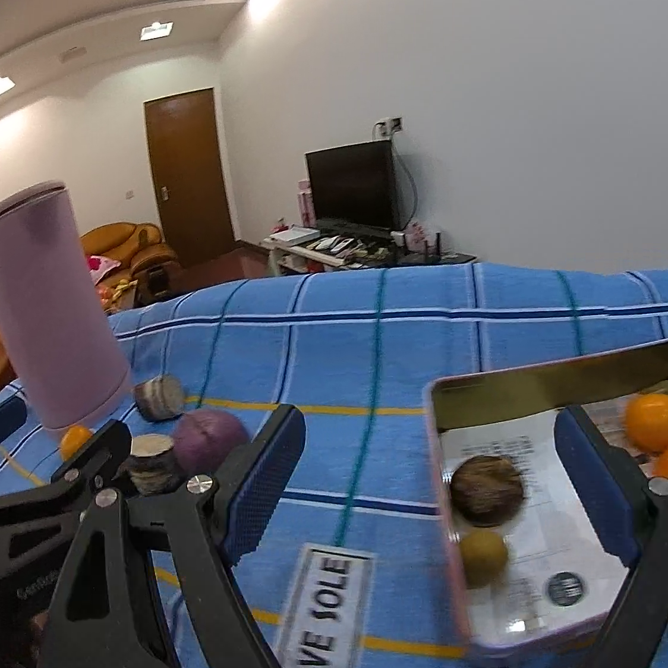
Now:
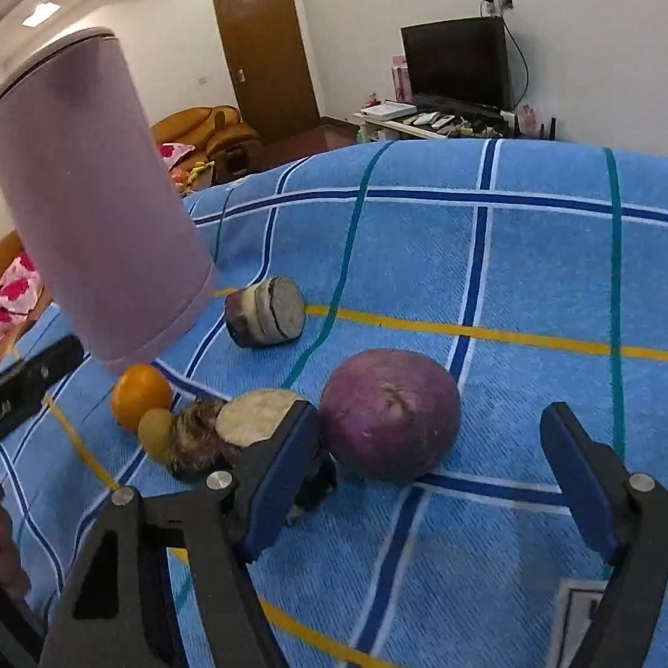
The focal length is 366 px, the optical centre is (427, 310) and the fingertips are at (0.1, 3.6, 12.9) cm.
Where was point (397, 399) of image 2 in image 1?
[202, 430]
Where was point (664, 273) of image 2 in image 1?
[415, 354]
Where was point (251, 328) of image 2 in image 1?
[150, 407]
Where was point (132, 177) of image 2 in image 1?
[77, 302]
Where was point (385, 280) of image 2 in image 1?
[232, 377]
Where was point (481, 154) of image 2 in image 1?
[294, 288]
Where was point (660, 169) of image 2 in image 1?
[422, 278]
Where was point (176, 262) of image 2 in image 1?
[104, 363]
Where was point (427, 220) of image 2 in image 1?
[258, 336]
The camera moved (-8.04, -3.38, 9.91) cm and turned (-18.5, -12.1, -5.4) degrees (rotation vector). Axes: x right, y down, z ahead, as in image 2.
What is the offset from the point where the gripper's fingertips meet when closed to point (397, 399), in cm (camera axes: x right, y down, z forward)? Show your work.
Same point in image 1: (202, 430)
Lens distortion: too large to triangulate
Estimated depth ≈ 11.1 cm
Right of the camera = (x - centre x) × depth / focal length = (397 - 427) × 11.1 / 366 = -0.9 cm
Down from the camera = (y - centre y) × depth / focal length = (399 - 310) × 11.1 / 366 = 2.7 cm
Offset = (right, down, depth) - fingertips = (-0.9, 2.7, 11.1) - (0.1, 3.6, 12.9) = (-1.0, -0.9, -1.8) cm
Between the fingers? maybe
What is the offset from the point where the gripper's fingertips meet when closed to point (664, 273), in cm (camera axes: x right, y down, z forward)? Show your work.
Same point in image 1: (415, 354)
Lens distortion: too large to triangulate
Estimated depth ≈ 17.0 cm
Right of the camera ≈ 13.0 cm
Down from the camera ≈ -2.1 cm
Offset = (right, down, depth) - fingertips = (13.0, -2.1, 17.0) - (0.1, 3.6, 12.9) = (12.9, -5.7, 4.1) cm
Between the fingers? no
